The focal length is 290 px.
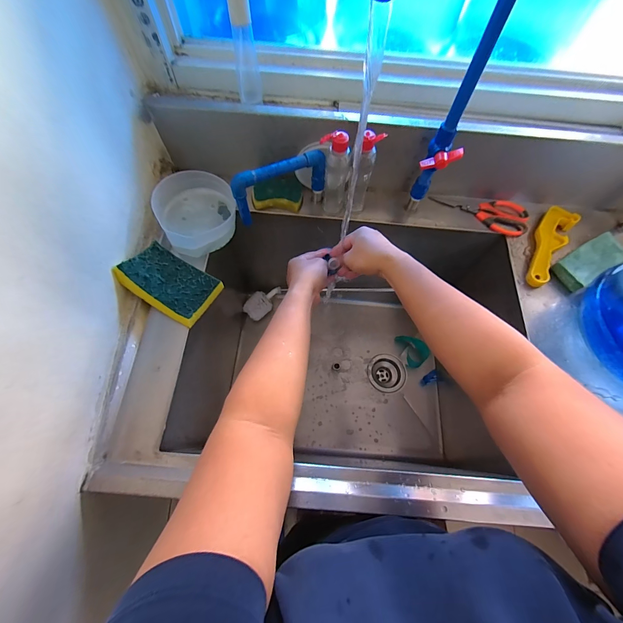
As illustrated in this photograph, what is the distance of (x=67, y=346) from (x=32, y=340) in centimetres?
5.2

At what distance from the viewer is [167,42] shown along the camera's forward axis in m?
0.505

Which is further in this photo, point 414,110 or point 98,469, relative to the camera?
point 414,110

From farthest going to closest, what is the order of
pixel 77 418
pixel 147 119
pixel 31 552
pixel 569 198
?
pixel 569 198 → pixel 147 119 → pixel 77 418 → pixel 31 552

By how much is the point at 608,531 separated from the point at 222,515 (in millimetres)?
239

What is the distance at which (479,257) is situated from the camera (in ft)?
2.355

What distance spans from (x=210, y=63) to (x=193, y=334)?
19.51 inches

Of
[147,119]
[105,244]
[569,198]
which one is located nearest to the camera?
[105,244]

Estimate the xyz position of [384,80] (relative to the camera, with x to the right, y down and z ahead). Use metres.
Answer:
(0.132, -0.420, 0.534)

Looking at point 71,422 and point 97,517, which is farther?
point 97,517

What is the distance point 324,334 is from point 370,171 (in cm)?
49.9

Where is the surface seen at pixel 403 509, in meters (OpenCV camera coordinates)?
(0.129, 0.277, 0.411)

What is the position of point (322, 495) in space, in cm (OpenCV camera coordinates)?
(1.5, 25.4, 40.5)

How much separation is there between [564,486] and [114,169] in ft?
2.148

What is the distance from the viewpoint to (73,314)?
380 mm

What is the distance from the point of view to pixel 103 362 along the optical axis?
0.442 meters

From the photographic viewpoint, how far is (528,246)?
2.007 feet

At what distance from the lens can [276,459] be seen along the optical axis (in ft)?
0.871

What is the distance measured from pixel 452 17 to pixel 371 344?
2.495 feet

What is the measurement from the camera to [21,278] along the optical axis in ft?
1.008

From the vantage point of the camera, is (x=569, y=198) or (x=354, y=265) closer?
(x=354, y=265)

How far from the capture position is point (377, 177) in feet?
2.162

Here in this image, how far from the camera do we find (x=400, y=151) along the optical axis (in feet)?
1.890
